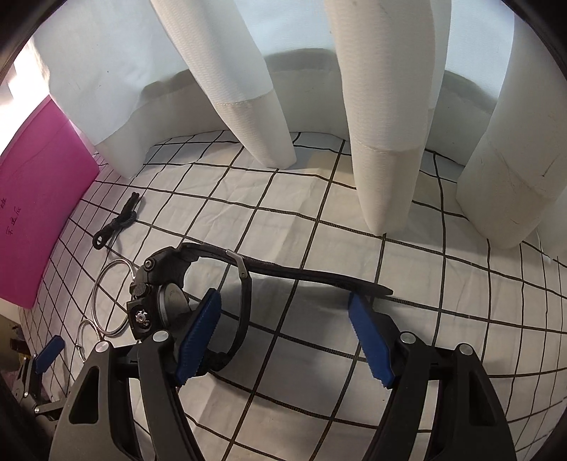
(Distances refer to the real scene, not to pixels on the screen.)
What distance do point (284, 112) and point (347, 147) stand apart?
0.072m

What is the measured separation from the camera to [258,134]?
0.492 feet

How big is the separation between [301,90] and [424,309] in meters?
0.200

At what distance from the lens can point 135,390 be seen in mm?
106

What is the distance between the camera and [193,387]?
107 millimetres

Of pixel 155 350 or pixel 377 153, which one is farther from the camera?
pixel 377 153

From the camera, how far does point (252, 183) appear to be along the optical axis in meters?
0.177

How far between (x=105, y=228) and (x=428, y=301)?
28.7 cm

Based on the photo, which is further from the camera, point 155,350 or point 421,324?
point 421,324

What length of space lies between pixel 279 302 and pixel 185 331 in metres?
0.063

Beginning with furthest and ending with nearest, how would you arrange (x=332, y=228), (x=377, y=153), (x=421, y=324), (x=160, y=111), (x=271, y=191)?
(x=160, y=111), (x=271, y=191), (x=332, y=228), (x=421, y=324), (x=377, y=153)

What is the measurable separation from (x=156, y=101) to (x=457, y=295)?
36.9 cm

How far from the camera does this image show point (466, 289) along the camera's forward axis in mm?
108

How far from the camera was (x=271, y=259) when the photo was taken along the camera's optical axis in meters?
0.141

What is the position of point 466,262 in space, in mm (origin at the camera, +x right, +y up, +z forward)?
(130, -15, 116)

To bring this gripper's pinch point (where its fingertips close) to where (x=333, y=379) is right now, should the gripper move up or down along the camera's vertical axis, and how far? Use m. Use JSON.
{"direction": "down", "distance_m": 0.039}

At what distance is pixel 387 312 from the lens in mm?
114

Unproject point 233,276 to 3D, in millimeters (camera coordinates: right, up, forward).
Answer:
(-33, -23, 140)

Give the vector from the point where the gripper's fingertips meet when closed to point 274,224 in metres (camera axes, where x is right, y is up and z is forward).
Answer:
(-0.008, 0.048, 0.024)

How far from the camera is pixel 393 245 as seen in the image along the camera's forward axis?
0.434 feet

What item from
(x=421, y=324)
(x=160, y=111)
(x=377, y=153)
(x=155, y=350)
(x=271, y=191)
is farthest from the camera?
(x=160, y=111)

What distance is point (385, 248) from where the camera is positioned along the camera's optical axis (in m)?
0.133

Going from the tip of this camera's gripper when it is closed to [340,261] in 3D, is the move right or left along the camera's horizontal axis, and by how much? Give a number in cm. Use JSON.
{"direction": "right", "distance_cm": 3.4}

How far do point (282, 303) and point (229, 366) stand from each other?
51 mm

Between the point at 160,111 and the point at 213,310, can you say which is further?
the point at 160,111

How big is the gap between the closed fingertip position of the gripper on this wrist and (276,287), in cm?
1.1

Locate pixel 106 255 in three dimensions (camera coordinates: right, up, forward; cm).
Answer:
(-18.5, -1.4, 17.2)
